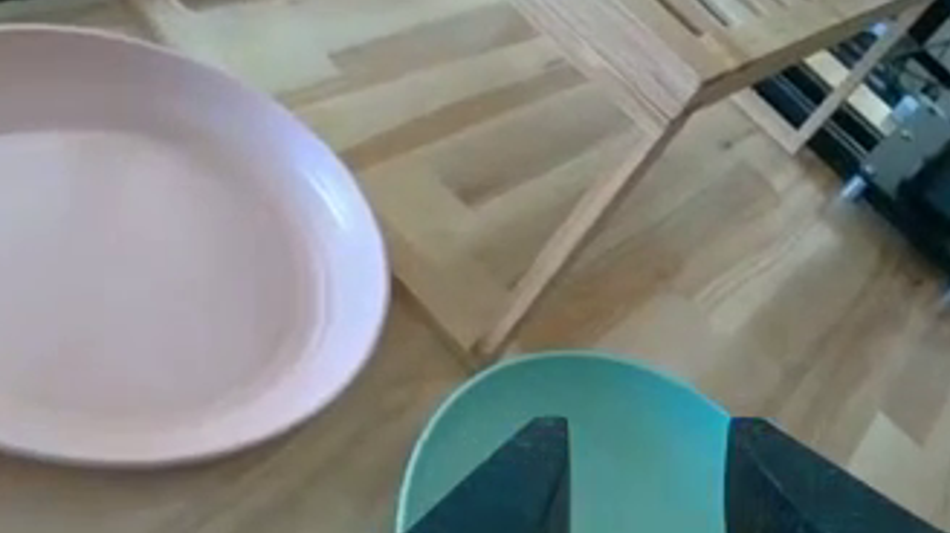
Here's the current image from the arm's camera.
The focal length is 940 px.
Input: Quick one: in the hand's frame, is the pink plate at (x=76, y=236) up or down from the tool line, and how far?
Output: down: 40 millimetres
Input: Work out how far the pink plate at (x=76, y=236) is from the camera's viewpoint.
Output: 343 millimetres
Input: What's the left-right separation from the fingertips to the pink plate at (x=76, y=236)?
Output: left: 194 millimetres
